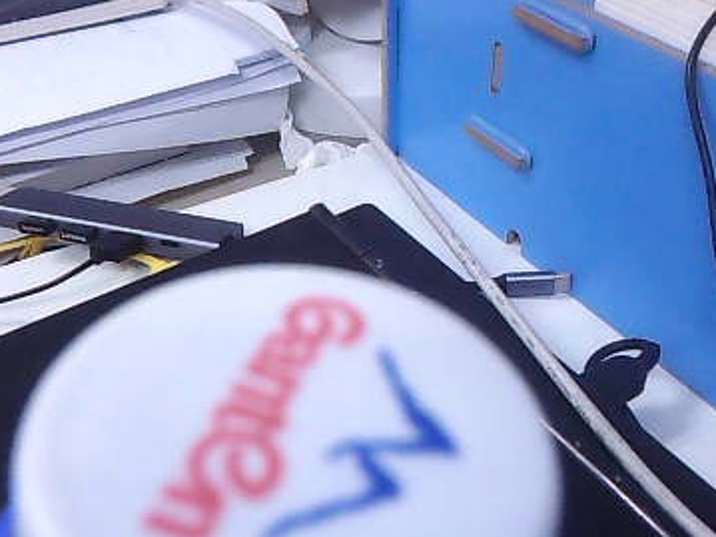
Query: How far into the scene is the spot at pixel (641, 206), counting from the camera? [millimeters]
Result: 333 mm.
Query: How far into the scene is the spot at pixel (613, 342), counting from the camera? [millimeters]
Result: 331 mm.
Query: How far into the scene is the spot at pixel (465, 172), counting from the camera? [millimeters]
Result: 430 mm.
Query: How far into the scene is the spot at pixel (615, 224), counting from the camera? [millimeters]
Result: 348 mm.
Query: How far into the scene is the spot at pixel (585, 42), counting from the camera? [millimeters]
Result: 333 mm.
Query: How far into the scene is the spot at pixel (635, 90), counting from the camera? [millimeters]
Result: 320 mm.
